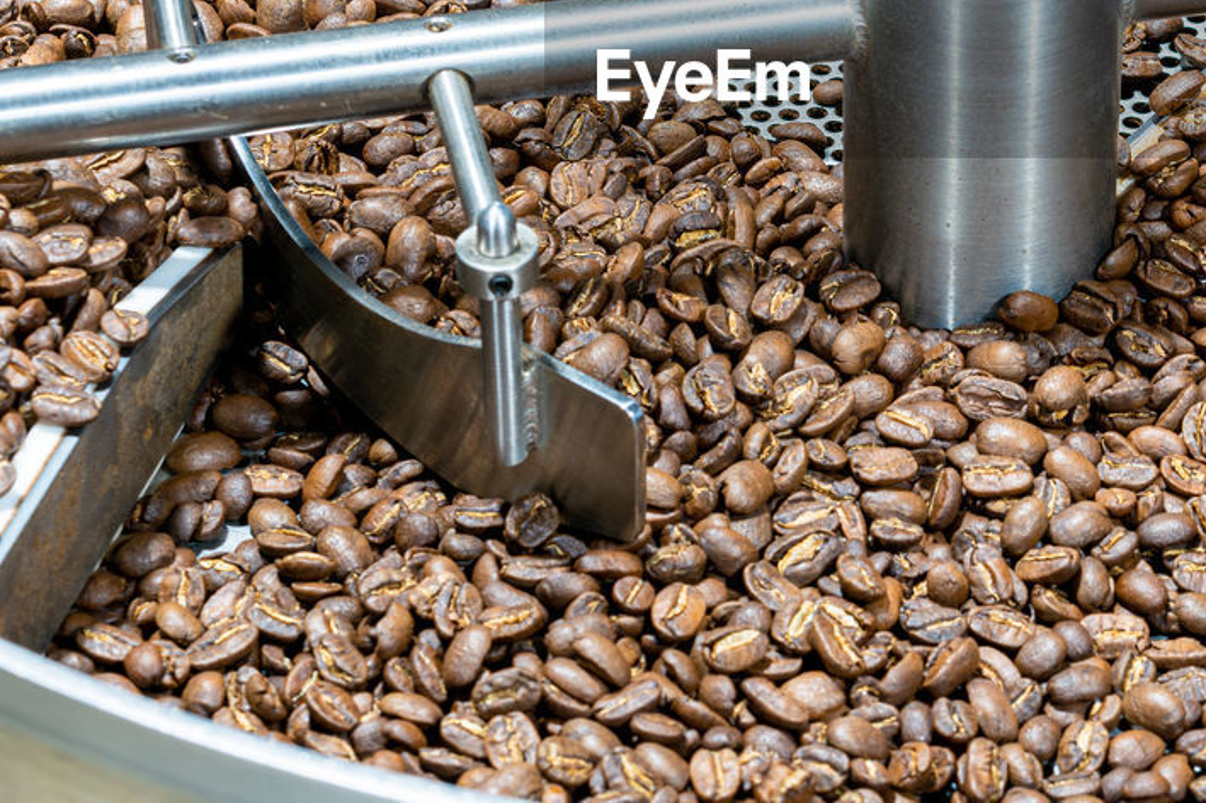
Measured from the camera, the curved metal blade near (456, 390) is 0.633 m away.
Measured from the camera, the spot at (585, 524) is 0.636 m away.
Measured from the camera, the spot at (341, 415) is 0.671 m away.
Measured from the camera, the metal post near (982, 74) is 0.656 m away.
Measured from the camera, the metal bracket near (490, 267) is 0.588 m away.
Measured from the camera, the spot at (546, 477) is 0.635 m away.
